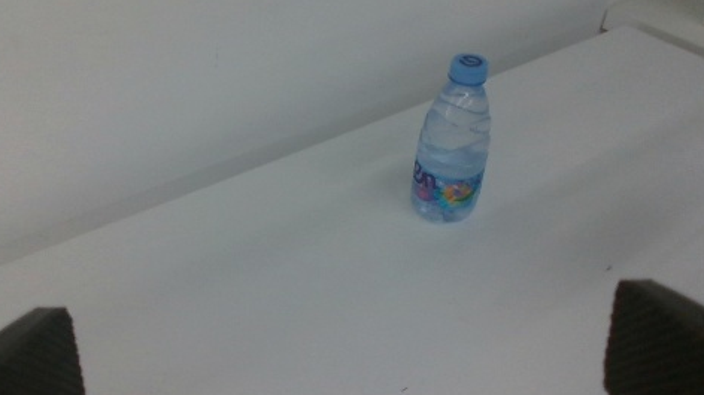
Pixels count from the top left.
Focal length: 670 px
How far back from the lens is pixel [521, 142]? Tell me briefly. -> About 0.754m.
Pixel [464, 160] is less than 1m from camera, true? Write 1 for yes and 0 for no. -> 1
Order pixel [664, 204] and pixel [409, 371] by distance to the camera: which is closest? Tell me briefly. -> Pixel [409, 371] is closer.
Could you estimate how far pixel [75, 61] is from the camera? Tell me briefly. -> About 0.596m from the camera.
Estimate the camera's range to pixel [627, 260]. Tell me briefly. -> 0.621m, roughly.
